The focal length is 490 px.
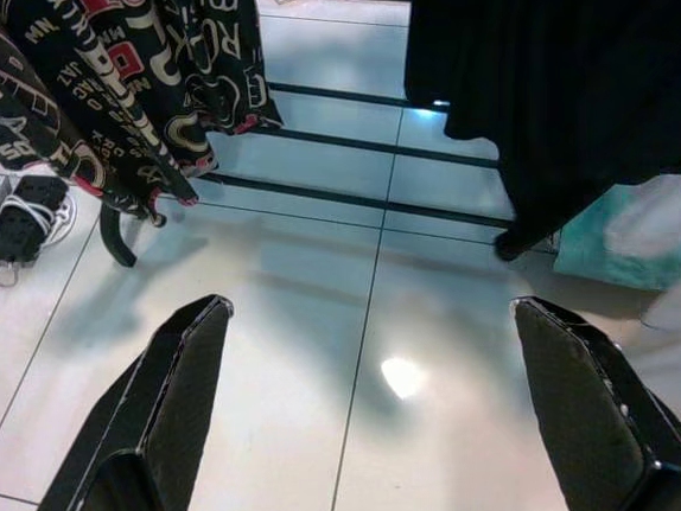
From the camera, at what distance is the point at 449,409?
2.466 feet

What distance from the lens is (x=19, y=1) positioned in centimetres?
40.7

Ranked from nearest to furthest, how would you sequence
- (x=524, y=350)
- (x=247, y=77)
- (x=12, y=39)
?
(x=524, y=350) → (x=12, y=39) → (x=247, y=77)

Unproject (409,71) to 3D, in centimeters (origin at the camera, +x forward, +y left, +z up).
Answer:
(59.1, -8.5, 22.6)

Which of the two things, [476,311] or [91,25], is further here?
[476,311]

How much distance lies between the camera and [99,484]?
0.063 m

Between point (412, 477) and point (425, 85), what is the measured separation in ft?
1.818

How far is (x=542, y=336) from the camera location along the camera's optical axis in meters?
0.100

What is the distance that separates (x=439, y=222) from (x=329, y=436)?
0.414 m

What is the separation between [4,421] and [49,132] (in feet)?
1.844

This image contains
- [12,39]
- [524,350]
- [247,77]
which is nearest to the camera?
[524,350]

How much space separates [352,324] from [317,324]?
60 mm

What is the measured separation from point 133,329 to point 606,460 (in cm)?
85.9

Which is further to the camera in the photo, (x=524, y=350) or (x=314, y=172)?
(x=314, y=172)

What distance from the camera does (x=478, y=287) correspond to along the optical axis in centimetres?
83.3

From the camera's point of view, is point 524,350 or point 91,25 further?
point 91,25

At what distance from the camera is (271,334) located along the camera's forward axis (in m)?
0.813

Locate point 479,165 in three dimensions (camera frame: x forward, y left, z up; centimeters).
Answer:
(91.3, -26.4, 17.1)

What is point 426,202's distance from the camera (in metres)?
0.889

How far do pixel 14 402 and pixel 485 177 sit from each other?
0.901 metres

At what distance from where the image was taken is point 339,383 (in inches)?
30.58

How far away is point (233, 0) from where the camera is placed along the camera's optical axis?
23.01 inches

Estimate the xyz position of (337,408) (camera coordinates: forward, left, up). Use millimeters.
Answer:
(760, 5, -240)
